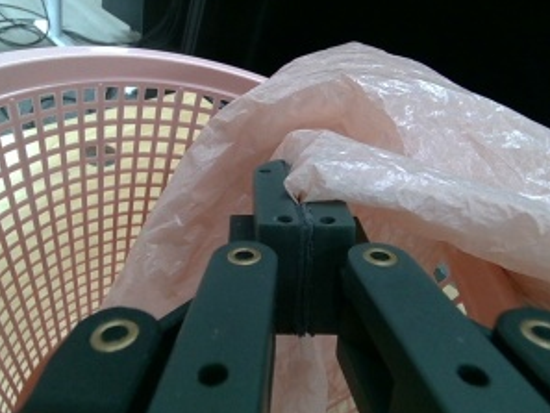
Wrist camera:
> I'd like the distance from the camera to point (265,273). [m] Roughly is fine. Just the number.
0.07
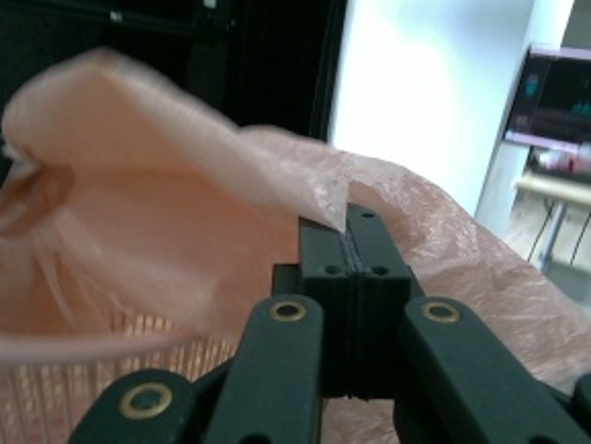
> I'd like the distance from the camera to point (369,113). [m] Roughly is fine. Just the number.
1.86
